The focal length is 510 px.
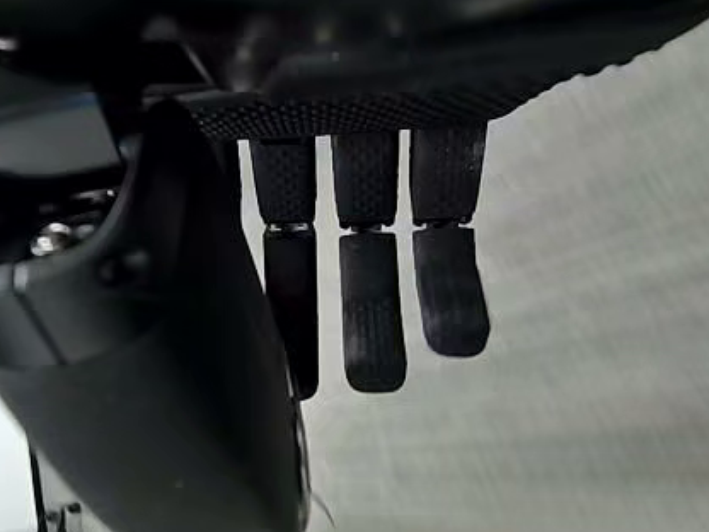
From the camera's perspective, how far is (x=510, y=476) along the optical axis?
737mm

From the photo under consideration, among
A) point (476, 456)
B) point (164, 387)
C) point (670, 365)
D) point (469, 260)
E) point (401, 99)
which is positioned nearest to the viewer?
point (164, 387)

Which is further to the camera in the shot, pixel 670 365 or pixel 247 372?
pixel 670 365

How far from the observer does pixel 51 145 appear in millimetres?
53

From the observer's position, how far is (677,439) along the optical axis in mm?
592

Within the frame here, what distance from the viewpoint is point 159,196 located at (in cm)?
5.5

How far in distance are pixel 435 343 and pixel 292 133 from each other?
6.3cm

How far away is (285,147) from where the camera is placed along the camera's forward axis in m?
0.111

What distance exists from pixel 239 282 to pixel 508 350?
27.40 inches

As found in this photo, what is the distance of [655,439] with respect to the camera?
23.90 inches

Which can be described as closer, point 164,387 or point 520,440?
point 164,387

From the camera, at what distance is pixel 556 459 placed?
27.10 inches

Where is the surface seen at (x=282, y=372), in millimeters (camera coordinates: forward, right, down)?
(81, -12, 17)

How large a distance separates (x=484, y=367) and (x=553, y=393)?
9.5 cm

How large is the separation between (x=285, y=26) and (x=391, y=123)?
0.183 feet

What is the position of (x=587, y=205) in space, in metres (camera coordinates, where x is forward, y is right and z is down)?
(0.630, 0.267, -0.069)

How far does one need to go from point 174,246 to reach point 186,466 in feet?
0.100

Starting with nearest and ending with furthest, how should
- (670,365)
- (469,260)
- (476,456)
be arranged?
(469,260) → (670,365) → (476,456)

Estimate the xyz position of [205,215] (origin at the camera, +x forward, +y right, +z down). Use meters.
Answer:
(0.061, -0.018, -0.006)

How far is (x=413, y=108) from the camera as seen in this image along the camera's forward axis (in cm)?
10.1

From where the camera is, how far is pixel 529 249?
2.233ft

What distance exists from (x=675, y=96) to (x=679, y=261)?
16.8 cm

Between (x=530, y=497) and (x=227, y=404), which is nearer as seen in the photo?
(x=227, y=404)
